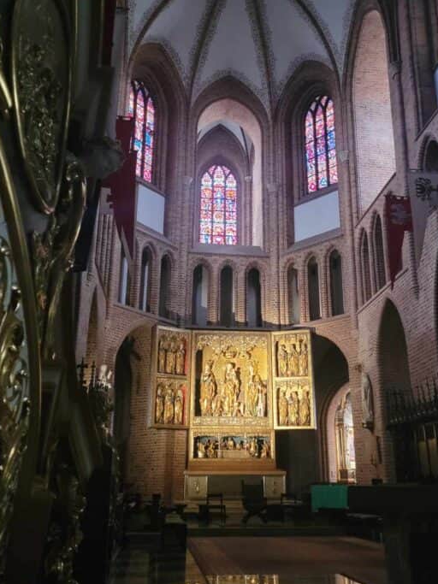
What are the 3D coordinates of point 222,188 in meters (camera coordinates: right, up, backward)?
(0.17, 4.53, -25.57)

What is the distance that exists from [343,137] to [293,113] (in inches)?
144

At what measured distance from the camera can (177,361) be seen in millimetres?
18447

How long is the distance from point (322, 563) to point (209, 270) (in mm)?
14190

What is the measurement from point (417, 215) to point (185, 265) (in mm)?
9837

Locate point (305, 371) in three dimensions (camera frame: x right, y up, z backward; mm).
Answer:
(2686, -2445, -18387)

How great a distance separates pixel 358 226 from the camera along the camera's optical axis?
17991 mm

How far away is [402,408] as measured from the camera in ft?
43.8

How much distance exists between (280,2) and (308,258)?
917cm

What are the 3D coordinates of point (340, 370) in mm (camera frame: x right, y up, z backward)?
(4445, -2872, -21818)

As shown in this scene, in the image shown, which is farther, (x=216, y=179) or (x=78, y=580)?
(x=216, y=179)

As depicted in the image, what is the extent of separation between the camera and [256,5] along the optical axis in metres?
20.8

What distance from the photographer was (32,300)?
1.32 metres

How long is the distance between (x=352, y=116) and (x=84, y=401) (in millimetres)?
18319

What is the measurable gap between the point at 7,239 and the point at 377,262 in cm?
1584

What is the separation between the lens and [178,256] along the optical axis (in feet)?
66.4

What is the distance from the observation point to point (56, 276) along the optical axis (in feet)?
6.06

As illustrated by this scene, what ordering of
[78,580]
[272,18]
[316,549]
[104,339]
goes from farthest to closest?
[272,18], [104,339], [316,549], [78,580]

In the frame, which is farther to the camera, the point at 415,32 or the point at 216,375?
the point at 216,375

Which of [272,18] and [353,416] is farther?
[272,18]

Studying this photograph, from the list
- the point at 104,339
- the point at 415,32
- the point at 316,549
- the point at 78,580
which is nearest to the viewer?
the point at 78,580

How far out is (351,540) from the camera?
36.3 feet

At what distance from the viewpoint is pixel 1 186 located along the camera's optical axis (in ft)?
3.71
